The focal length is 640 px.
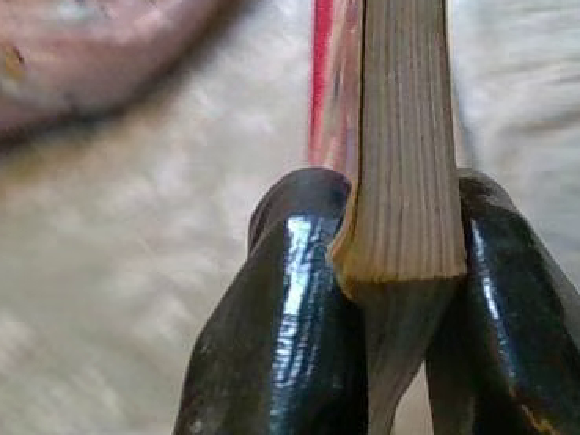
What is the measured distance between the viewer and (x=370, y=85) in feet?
0.216

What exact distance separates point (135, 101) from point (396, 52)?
51.4 cm

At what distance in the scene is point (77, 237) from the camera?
1.409 ft

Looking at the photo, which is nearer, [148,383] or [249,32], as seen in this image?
[148,383]

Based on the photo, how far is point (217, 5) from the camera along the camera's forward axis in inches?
24.53

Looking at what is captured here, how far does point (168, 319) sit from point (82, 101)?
0.847ft

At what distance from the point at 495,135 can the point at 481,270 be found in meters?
0.334

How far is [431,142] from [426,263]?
0.013 m

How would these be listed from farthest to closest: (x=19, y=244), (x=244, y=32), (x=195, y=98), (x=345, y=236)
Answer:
(x=244, y=32), (x=195, y=98), (x=19, y=244), (x=345, y=236)

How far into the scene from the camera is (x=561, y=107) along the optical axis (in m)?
0.374

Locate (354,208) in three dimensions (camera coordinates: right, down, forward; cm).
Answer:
(0.7, -0.1, 6.4)

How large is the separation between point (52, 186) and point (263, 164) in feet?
0.555

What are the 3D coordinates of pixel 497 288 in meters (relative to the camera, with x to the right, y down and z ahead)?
(0.020, 0.007, 0.059)

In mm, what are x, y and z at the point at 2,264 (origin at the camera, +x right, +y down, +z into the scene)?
(-188, 31, 431)

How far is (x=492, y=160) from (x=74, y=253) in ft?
0.885

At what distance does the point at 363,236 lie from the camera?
0.062 metres

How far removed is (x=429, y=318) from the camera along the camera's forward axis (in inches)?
2.61

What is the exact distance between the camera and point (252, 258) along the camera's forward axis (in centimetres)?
6.7

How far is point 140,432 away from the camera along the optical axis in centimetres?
29.3

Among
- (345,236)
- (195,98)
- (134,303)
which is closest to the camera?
(345,236)

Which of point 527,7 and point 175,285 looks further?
point 527,7

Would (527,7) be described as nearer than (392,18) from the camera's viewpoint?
No

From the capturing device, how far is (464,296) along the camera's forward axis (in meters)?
0.061
